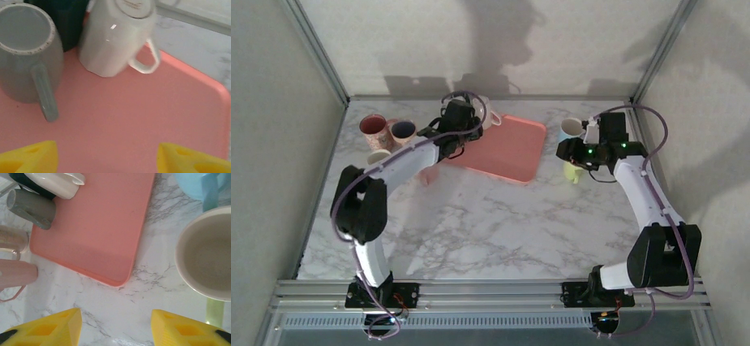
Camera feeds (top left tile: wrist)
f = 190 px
* **the tray at [144, 137] observed depth (centimeters):** 27
* **estimated depth of the dark green mug at [56, 3] (centimeters):** 19
* **distance camera to the spot at [81, 138] (centimeters):** 24
